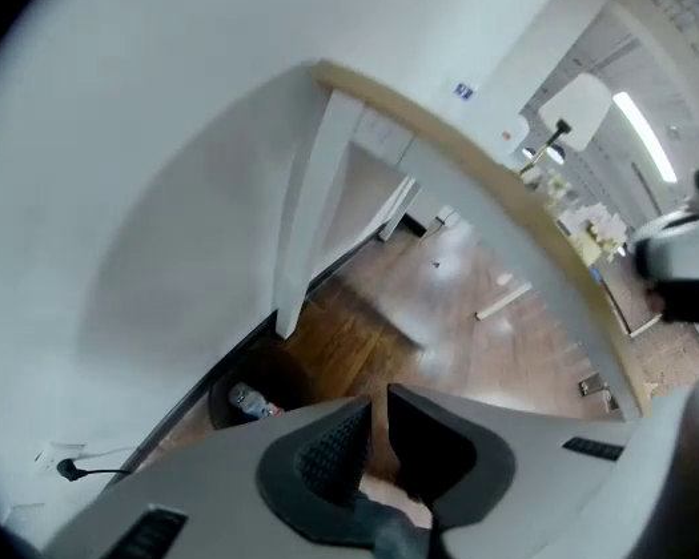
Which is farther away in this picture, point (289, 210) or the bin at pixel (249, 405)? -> the bin at pixel (249, 405)
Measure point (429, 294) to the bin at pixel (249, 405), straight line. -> approximately 114.2 centimetres
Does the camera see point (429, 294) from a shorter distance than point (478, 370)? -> nope
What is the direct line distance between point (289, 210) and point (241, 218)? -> approximately 9.3 centimetres
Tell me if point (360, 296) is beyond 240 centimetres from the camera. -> nope
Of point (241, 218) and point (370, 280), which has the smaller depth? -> point (241, 218)
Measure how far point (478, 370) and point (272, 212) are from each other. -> approximately 127.4 centimetres
